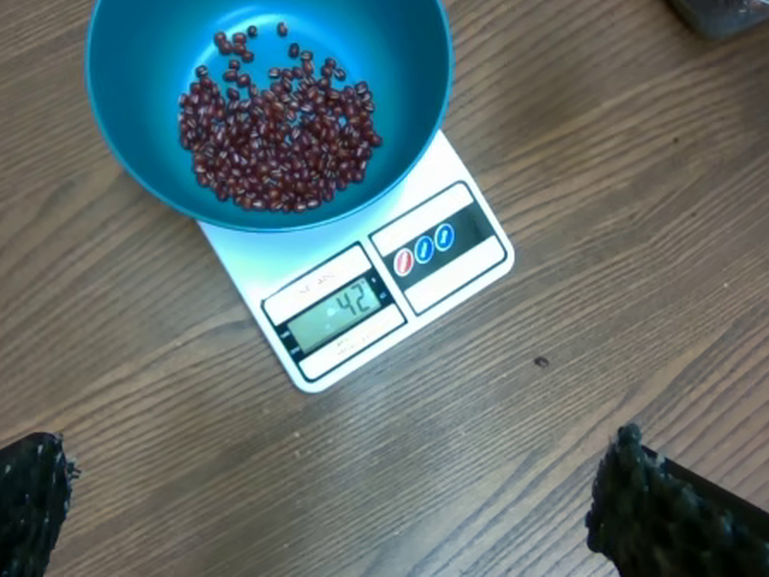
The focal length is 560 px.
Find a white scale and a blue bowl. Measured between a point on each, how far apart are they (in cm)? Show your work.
White scale: pixel (348, 283), depth ≈ 32.3 cm
Blue bowl: pixel (360, 9), depth ≈ 30.7 cm
Offset in the image plane ≈ 15.1 cm
Depth offset = 32.3 - 30.7 = 1.6 cm
Straight-line distance = sqrt(offset in the image plane^2 + depth offset^2) = sqrt(15.1^2 + 1.6^2) = 15.2 cm
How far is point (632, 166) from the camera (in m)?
0.365
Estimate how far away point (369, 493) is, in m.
0.325
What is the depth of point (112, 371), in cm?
32.7
